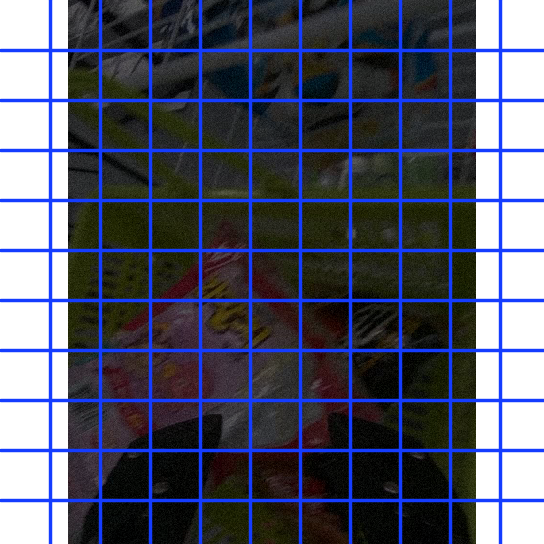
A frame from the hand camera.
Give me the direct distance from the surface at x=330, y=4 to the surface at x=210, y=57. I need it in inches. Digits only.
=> 6.8
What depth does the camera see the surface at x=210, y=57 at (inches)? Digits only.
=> 9.7
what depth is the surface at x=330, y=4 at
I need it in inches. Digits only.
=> 13.6
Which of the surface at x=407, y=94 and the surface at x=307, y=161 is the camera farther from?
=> surface at x=307, y=161
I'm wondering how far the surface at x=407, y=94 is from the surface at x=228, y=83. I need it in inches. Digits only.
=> 8.1
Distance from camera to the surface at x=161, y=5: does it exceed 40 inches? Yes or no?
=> no
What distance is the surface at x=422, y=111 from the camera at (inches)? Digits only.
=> 17.7
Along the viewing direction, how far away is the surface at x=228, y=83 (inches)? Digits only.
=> 17.8
